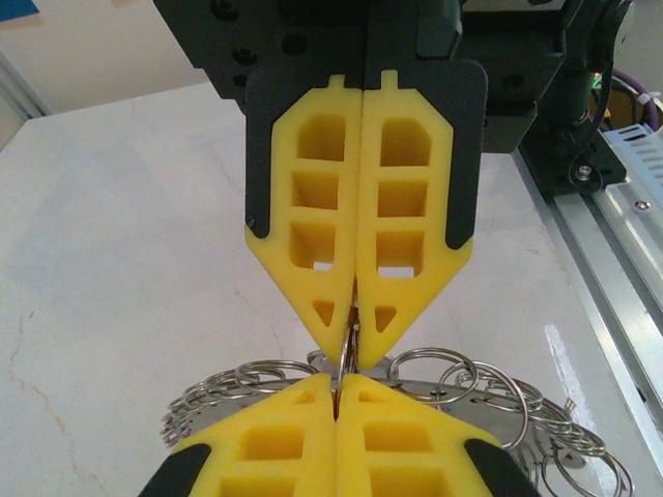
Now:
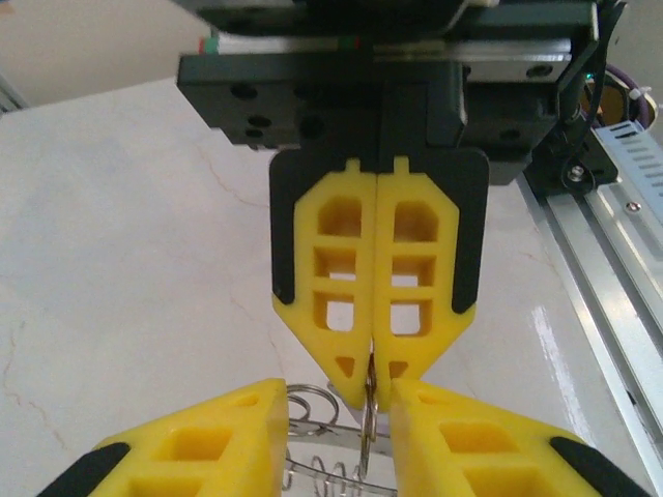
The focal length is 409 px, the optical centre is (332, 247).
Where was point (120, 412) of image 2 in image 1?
[121, 400]
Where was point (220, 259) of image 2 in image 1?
[226, 254]
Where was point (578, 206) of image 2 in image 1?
[586, 205]
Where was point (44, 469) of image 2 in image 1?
[42, 454]
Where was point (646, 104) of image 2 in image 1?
[656, 108]
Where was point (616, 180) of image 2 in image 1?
[625, 180]
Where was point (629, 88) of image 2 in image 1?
[638, 93]
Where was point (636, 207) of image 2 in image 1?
[645, 206]
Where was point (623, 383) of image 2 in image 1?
[632, 380]
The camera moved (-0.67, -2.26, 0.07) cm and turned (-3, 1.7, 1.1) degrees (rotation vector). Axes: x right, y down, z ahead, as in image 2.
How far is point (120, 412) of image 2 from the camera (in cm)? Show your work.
Same point in image 1: (121, 400)
Lens distortion: small
With the camera's turn undone = (121, 400) rotated by (3, -1.7, -1.1) degrees = (112, 382)
Shift in y = 382 - 412 = -30 px
Pixels from centre = 382 - 247 = 135 px
Depth = (focal length * move down - pixels from centre * move ahead) / shift = (409 * (-2.26) - 135 * 0.07) / (-30) = (-924.34 - 9.45) / (-30) = -933.79 / (-30) = 31.1 cm
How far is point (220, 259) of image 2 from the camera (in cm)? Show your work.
Same point in image 1: (226, 254)
Lens distortion: small
With the camera's turn undone = (226, 254) rotated by (3, -1.7, -1.1) degrees = (213, 235)
Shift in y = 235 - 259 = -24 px
Pixels from centre = 235 - 247 = -12 px
Depth = (focal length * move down - pixels from centre * move ahead) / shift = (409 * (-2.26) - (-12) * 0.07) / (-24) = (-924.34 - (-0.84)) / (-24) = -923.5 / (-24) = 38.5 cm
